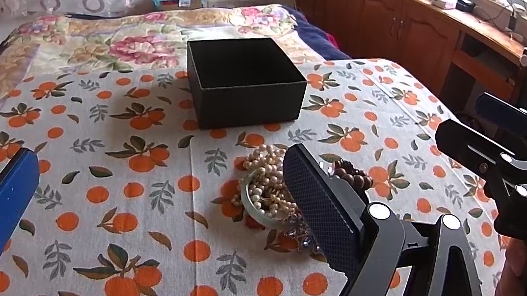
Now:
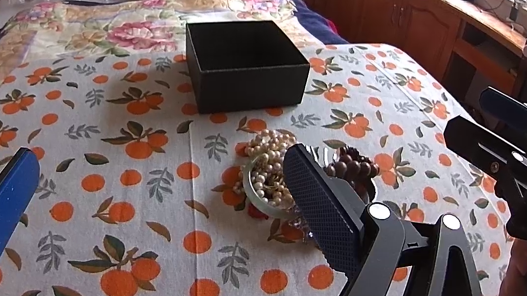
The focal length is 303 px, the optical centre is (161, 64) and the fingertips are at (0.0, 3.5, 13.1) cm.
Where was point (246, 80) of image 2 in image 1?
[245, 98]
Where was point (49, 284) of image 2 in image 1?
[55, 290]
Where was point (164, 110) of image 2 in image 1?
[165, 125]
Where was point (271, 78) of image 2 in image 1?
[269, 95]
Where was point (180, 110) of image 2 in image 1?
[181, 125]
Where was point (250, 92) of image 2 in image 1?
[249, 109]
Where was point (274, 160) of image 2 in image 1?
[271, 173]
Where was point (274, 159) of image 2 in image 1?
[271, 172]
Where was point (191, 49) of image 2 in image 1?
[192, 66]
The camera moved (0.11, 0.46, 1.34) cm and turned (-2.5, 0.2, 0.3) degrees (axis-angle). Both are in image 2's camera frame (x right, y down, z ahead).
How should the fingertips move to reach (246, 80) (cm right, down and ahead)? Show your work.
Match in image 1: (245, 98)
Lens distortion: small
With the camera's turn undone = (245, 98) rotated by (2.5, -0.2, -0.3) degrees = (244, 84)
Shift in y = 84 - 80 = 4 px, too small to triangulate
Depth ≈ 31.0 cm
Right of the camera ≈ 9.0 cm
Down from the camera ≈ 1.8 cm
From the fingertips = (right, down, depth) - fingertips = (9.0, 1.8, 31.0) - (0.0, 3.5, 13.1) = (9.0, -1.7, 17.9) cm
If I closed now, would that point be between the fingertips? no
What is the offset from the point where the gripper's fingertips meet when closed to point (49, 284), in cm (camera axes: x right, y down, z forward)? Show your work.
Match in image 1: (55, 290)
Lens distortion: too large to triangulate
Depth ≈ 16.7 cm
Right of the camera ≈ -8.2 cm
Down from the camera ≈ 16.3 cm
From the fingertips = (right, down, depth) - fingertips = (-8.2, 16.3, 16.7) - (0.0, 3.5, 13.1) = (-8.2, 12.8, 3.6) cm
If I closed now, would that point be between the fingertips? no
